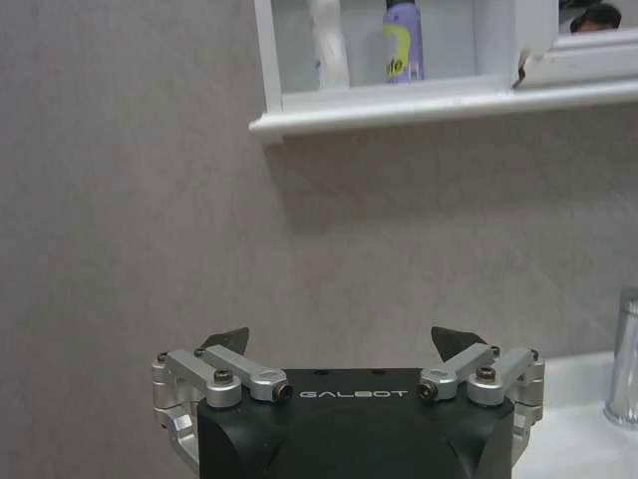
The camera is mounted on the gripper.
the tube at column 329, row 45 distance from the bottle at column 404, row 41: 86 millimeters
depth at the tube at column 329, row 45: 448 millimeters
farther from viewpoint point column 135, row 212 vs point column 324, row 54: point column 135, row 212
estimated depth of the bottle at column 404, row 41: 449 millimeters
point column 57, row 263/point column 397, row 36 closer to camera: point column 397, row 36
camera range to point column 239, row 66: 507 millimeters
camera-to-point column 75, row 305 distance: 548 millimeters
